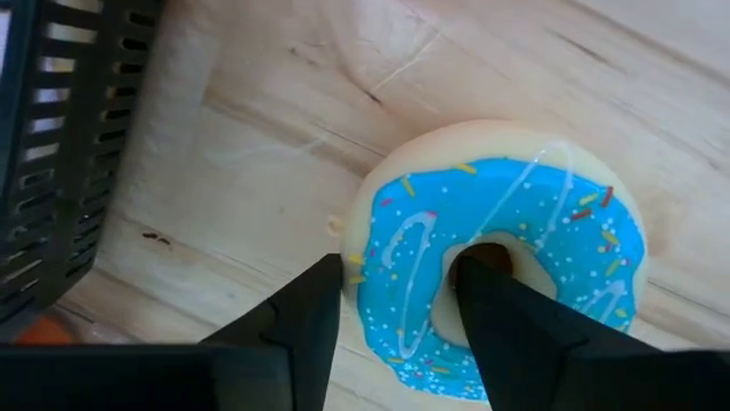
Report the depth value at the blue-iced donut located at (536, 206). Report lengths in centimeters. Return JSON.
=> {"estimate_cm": 8.4}
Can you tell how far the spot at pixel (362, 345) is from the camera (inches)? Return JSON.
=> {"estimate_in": 5.2}
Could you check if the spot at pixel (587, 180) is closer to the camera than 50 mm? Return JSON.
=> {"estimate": false}
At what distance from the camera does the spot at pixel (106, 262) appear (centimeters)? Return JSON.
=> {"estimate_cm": 13.5}
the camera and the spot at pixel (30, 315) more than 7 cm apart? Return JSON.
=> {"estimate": true}
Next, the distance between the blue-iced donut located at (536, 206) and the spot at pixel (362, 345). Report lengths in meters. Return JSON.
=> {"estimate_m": 0.079}
